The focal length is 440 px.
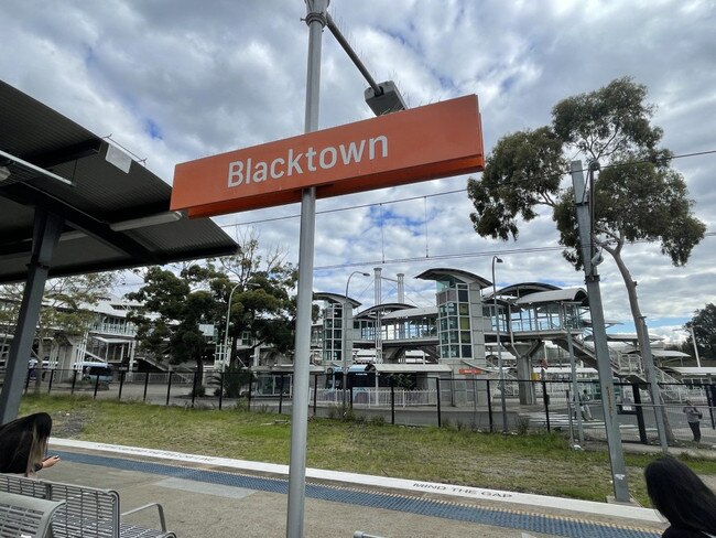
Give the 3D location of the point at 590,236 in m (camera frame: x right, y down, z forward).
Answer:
(4.22, -0.59, 7.96)

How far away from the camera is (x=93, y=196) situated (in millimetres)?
6930

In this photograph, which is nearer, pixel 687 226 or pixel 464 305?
pixel 687 226

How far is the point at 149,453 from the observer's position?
29.5ft

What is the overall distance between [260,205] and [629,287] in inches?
622

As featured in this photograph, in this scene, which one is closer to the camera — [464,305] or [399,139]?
[399,139]

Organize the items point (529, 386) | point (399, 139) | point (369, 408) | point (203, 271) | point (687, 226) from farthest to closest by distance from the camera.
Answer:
1. point (203, 271)
2. point (529, 386)
3. point (369, 408)
4. point (687, 226)
5. point (399, 139)

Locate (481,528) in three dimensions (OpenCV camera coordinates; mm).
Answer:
(1394, 2917, 4945)

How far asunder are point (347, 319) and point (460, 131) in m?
32.6

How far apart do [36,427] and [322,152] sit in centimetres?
290

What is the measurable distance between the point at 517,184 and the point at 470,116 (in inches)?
585

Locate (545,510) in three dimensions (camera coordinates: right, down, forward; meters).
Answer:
(2.42, 3.12, 5.67)

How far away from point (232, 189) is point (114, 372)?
154ft

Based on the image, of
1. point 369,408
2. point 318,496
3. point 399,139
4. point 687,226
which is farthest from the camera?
point 369,408

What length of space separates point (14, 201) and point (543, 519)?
8.56 m

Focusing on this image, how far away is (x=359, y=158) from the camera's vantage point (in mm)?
2914

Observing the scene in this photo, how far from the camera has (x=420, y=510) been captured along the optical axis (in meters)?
5.57

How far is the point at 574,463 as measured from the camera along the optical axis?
370 inches

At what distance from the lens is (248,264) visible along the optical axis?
107ft

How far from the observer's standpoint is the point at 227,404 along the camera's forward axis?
1934 centimetres

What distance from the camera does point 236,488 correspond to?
254 inches

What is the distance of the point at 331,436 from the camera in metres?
12.0

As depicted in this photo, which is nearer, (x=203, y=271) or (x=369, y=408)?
(x=369, y=408)
